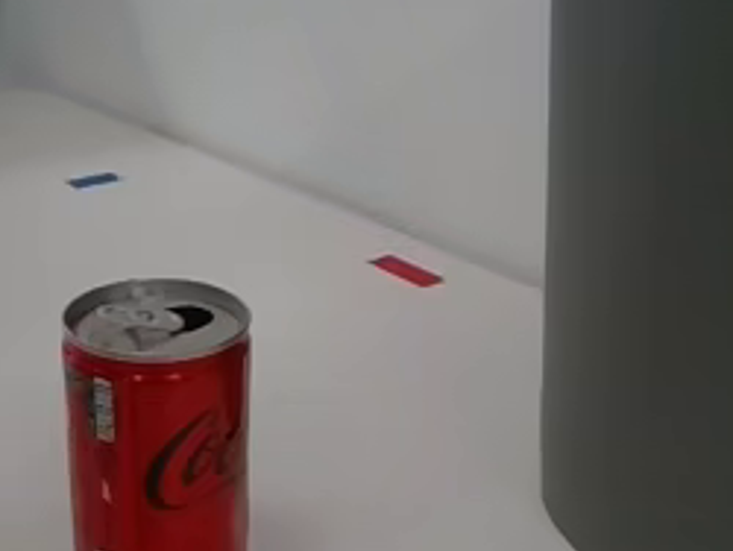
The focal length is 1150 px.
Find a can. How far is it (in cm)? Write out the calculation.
Location: (159, 400)
Opposite edges: (71, 470), (244, 470)
Span in pixels = 244 - 71 = 173 px
Actual span ~ 4.8 cm
Depth = focal length * actual span / span in pixels = 1150 * 4.8 / 173 = 31.9 cm
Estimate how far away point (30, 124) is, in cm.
90.3
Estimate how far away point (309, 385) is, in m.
0.505
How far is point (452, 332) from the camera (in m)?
0.556
